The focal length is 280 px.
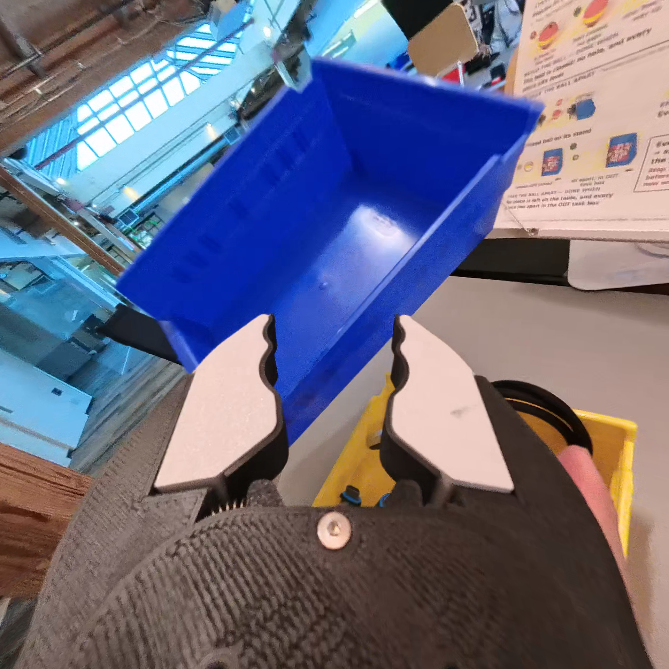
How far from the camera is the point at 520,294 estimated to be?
1.453 ft

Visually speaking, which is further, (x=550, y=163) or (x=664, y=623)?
(x=550, y=163)

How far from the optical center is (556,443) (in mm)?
242

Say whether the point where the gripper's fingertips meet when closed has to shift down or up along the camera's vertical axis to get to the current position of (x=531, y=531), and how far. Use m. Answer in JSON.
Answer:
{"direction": "down", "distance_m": 0.046}

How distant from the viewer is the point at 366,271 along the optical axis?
0.273 meters

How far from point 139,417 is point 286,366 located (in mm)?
3573

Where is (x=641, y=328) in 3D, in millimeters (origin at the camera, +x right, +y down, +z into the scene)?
(349, -7, 318)

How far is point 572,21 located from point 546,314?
31.7 cm

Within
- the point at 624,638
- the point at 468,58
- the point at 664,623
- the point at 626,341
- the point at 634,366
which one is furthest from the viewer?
the point at 468,58

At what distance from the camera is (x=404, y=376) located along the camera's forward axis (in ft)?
0.305

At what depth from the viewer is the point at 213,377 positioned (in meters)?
0.089

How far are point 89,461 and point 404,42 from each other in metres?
7.587

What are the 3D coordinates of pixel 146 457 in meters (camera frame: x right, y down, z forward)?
(-0.044, 0.029, 0.066)

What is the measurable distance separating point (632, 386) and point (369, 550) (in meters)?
0.385

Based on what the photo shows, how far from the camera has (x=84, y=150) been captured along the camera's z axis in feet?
15.703

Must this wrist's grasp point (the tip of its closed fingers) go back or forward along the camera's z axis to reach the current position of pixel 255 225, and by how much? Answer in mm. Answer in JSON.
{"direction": "forward", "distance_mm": 159}

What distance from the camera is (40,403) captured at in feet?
12.224

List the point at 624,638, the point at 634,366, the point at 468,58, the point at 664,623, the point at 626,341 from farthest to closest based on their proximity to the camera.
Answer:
the point at 468,58
the point at 626,341
the point at 634,366
the point at 664,623
the point at 624,638

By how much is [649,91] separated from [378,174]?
0.250 metres

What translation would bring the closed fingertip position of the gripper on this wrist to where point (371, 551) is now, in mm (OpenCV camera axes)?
(6, 45, -97)

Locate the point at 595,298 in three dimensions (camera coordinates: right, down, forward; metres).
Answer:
(0.346, -0.048, 0.372)

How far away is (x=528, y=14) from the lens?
319 mm

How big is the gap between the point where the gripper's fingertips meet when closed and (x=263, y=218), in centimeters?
21.4

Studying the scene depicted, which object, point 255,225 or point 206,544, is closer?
point 206,544

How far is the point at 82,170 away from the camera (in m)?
4.863

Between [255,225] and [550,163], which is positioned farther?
[550,163]

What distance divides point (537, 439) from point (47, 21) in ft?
18.544
